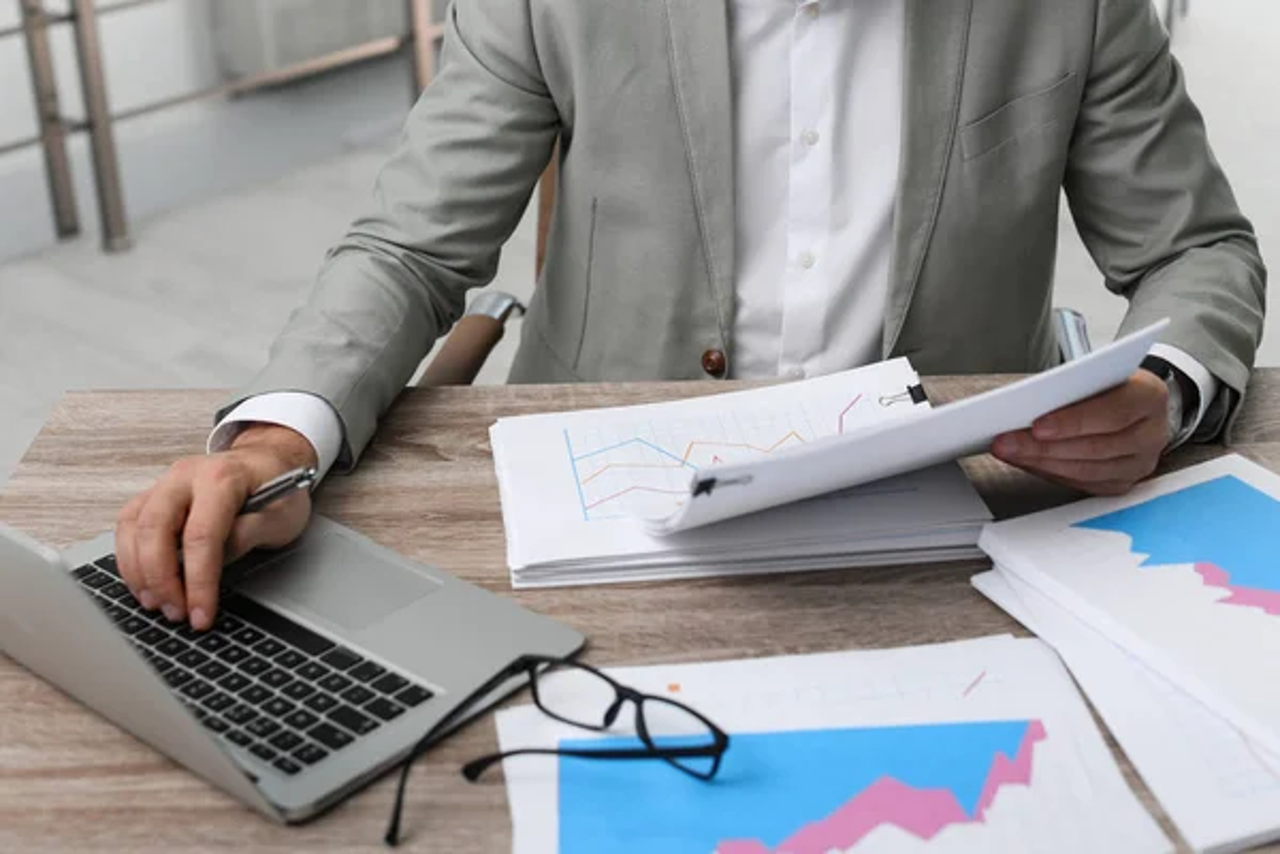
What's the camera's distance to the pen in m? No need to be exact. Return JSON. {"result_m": 1.5}
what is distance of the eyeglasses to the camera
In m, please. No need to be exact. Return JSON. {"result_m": 1.3}
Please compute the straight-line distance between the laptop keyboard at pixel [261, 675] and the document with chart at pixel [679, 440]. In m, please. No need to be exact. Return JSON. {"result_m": 0.4}
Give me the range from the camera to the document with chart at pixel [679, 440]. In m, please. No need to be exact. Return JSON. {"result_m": 1.6}
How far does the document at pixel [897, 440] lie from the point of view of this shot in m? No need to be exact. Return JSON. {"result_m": 1.4}
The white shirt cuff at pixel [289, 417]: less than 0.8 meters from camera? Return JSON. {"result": false}
